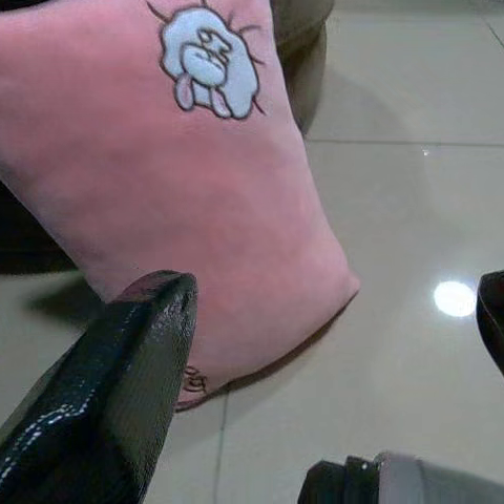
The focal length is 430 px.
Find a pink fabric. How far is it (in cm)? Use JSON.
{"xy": [132, 120], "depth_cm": 30.4}
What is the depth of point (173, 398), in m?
0.090
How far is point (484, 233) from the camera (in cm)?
64.3
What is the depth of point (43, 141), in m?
0.295
